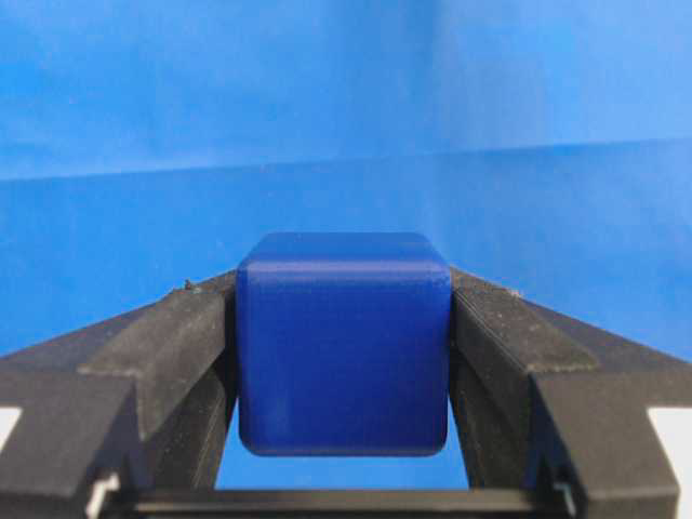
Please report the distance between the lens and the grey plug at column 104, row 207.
The camera can't see the grey plug from here.

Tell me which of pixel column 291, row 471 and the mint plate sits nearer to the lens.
The camera can't see the mint plate from here.

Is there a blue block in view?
yes

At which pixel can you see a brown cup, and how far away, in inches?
I can't see the brown cup here.

